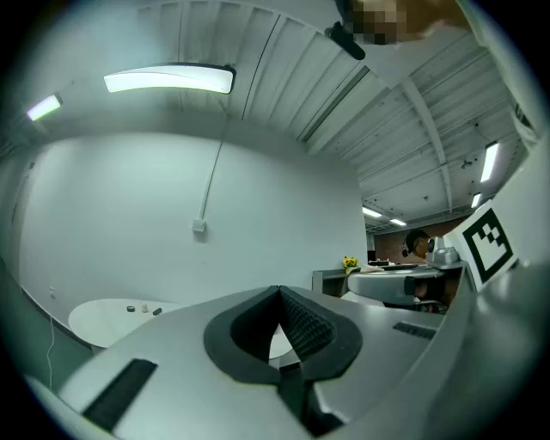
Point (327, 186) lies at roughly 1.53 meters from the camera.
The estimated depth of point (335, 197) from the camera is 1.54 meters.
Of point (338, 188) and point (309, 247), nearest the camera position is point (309, 247).
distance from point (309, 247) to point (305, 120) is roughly 1.39 meters
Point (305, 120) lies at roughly 1.23 meters from the camera.
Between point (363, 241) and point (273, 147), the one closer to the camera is point (273, 147).
